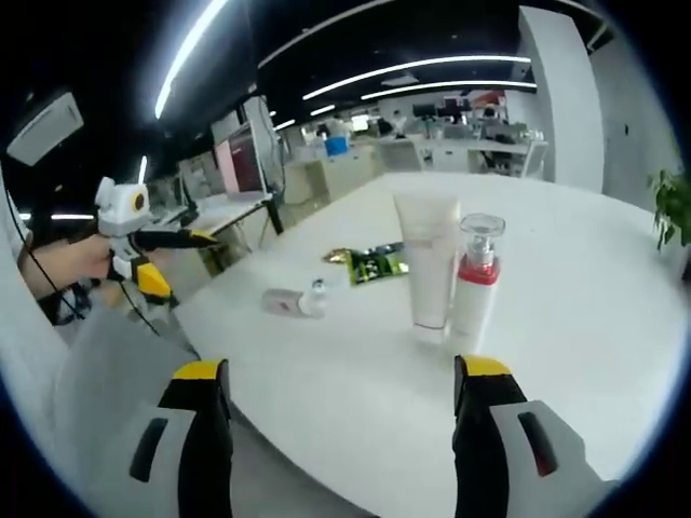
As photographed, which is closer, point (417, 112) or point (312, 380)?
point (312, 380)

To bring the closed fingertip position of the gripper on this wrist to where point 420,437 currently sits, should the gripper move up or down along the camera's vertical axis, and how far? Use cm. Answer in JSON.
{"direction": "down", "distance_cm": 11.9}

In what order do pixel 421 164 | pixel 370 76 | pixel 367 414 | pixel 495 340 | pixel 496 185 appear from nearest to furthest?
pixel 367 414, pixel 495 340, pixel 496 185, pixel 421 164, pixel 370 76

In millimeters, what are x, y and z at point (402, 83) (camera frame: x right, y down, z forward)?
(1509, -4402, 4288)

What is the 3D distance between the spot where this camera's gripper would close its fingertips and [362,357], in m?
0.16

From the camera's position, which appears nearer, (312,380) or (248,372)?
(312,380)

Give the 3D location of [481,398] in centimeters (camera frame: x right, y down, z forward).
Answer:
(5.2, 5.1, 6.2)

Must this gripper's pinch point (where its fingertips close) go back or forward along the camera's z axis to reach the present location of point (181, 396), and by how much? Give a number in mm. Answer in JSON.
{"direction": "back", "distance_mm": 65}

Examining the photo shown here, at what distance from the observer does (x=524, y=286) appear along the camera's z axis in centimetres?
28.7

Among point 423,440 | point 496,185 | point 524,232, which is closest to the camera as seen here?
point 423,440

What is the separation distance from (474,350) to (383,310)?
15.5 centimetres

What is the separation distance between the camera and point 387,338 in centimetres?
29.2

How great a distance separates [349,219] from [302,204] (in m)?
3.19

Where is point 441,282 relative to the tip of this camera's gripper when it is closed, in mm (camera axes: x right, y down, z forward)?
(87, -34, 84)

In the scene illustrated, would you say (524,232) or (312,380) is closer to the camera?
(312,380)

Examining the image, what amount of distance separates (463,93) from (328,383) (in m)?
6.10

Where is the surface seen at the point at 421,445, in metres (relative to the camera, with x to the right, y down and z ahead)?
(0.078, 0.180, 0.158)

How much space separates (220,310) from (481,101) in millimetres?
6132

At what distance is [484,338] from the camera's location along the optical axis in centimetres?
24.2

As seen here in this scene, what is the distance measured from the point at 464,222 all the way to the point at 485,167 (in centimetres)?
327.8

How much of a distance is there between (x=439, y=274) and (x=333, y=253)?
34.2 cm

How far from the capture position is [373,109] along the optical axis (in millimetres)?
4879

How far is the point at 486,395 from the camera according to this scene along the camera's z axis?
0.06 m

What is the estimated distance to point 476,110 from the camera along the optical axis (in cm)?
348.9

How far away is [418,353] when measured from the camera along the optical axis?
0.26 meters

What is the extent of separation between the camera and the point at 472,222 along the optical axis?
17.0 centimetres

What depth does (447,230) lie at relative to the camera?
184mm
